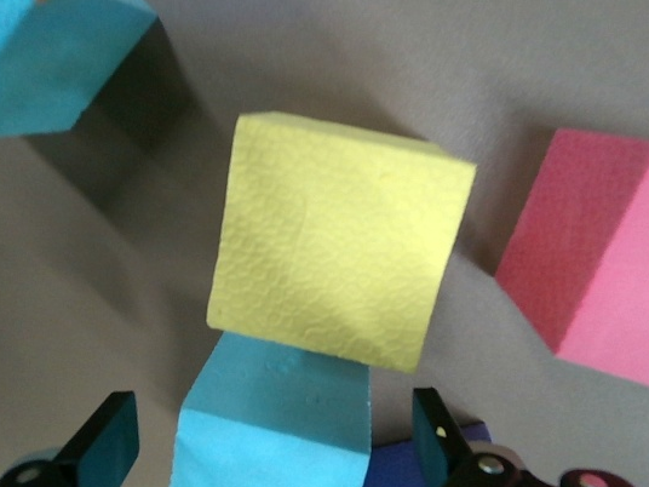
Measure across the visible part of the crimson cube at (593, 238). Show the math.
True size ≈ 6.8 cm
Edge pixels: (593, 133), (593, 367)
Size in pixels = 367 − 133 = 234 px
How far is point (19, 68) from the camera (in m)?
0.131
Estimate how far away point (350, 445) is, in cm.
14.1
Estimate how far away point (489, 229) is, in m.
0.175
